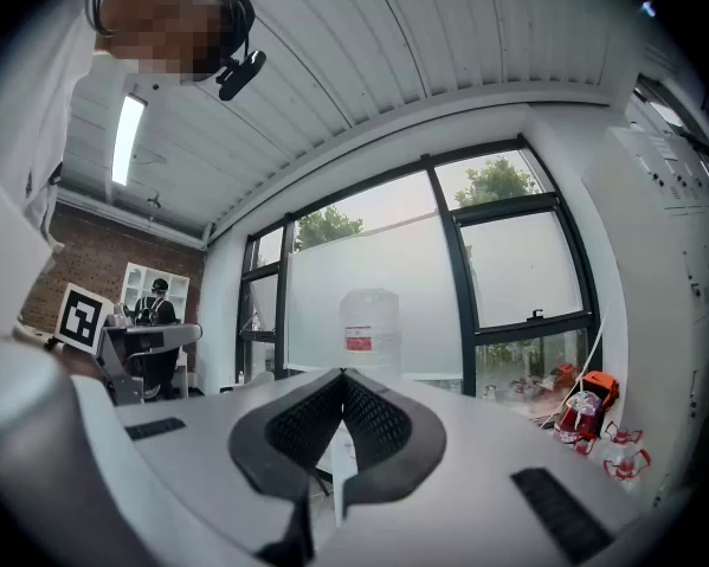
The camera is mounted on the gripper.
1. How far away does pixel x=417, y=285 sit from the point where this was shot?
Pixel x=417, y=285 sits about 125 centimeters away.
2. If I'm looking through this camera, how far away is pixel x=412, y=329?
Looks like 121 centimeters.
3. How far from the camera would you say pixel x=418, y=214 is?
It's roughly 135 centimeters from the lens.
4. Between pixel x=290, y=149 and pixel x=474, y=278, which is further from where the shot was taken?
Pixel x=290, y=149 sits farther back.
